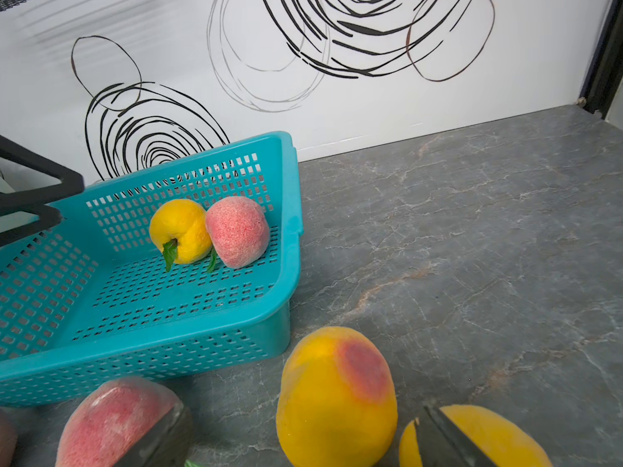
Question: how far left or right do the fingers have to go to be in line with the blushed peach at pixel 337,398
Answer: Just about 0.016 m to the right.

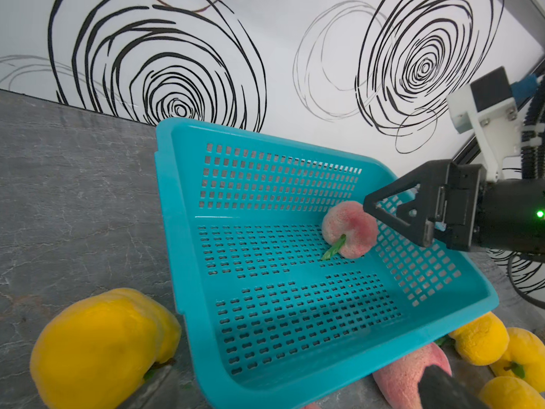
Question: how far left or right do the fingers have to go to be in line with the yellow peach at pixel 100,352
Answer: Just about 0.109 m to the left.

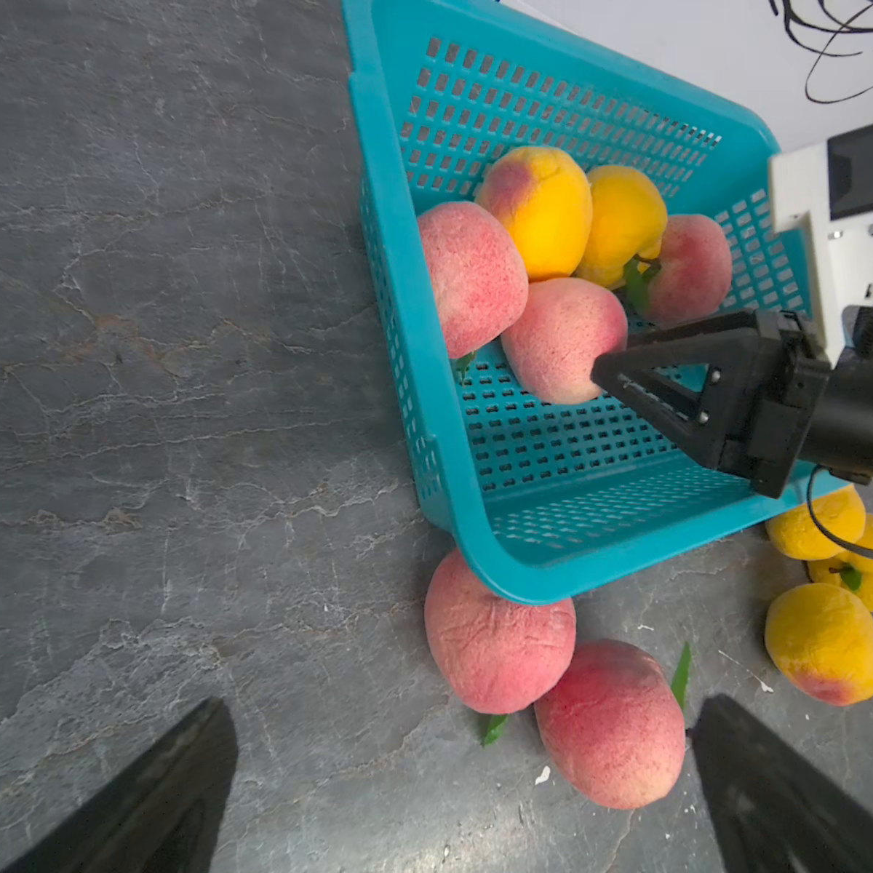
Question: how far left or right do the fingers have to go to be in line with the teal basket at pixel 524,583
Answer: Just about 0.022 m to the right.

